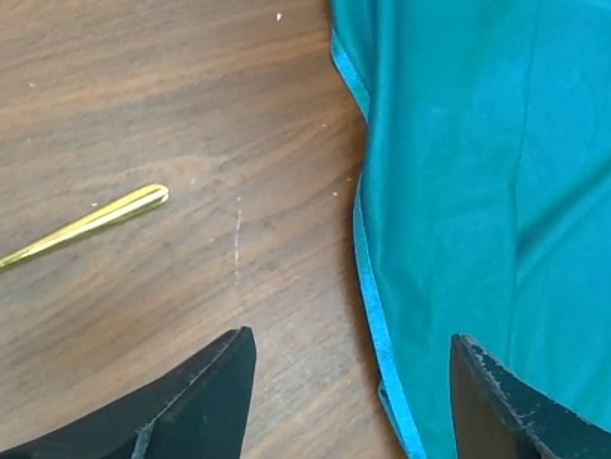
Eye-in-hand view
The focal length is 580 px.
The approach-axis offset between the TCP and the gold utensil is 0.12 meters.
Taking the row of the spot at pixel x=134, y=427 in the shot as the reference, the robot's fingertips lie above it.
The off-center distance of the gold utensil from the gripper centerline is 0.10 meters left.
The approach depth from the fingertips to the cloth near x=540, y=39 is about 0.28 meters.
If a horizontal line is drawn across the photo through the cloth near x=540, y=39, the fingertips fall below it.
